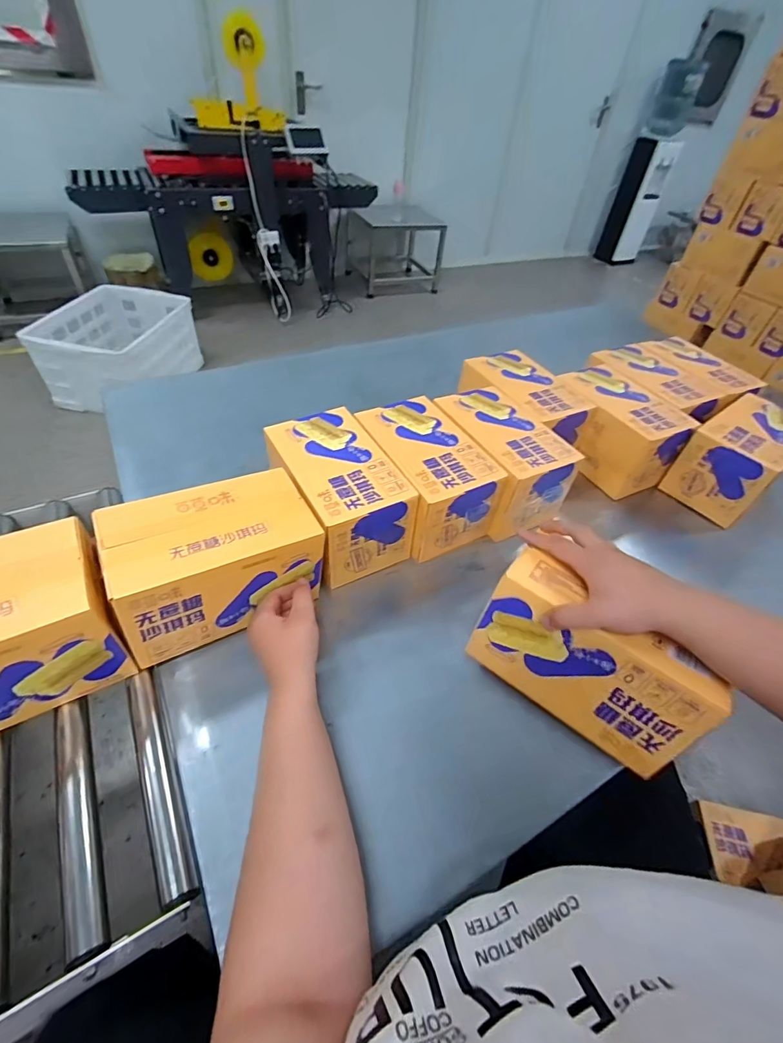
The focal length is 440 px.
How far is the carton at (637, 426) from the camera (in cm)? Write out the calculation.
Opposite edges: (559, 376), (678, 456)
Physical span ≈ 27.3 cm
Apparent span = √((678 − 559)² + (456 − 376)²) = 143 px
Distance from the camera = focal length × physical span ÷ apparent span = 440 × 27.3 ÷ 143 = 84.0 cm
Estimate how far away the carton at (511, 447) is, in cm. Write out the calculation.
Opposite edges: (474, 390), (531, 527)
Physical span ≈ 24.8 cm
Apparent span = √((531 − 474)² + (527 − 390)²) = 148 px
Distance from the camera = focal length × physical span ÷ apparent span = 440 × 24.8 ÷ 148 = 73.7 cm
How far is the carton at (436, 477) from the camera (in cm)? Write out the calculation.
Opposite edges: (412, 398), (470, 543)
Physical span ≈ 24.6 cm
Apparent span = √((470 − 412)² + (543 − 398)²) = 156 px
Distance from the camera = focal length × physical span ÷ apparent span = 440 × 24.6 ÷ 156 = 69.4 cm
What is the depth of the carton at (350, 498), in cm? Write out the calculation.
Opposite edges: (314, 415), (386, 569)
Physical span ≈ 25.1 cm
Apparent span = √((386 − 314)² + (569 − 415)²) = 170 px
Distance from the camera = focal length × physical span ÷ apparent span = 440 × 25.1 ÷ 170 = 65.0 cm
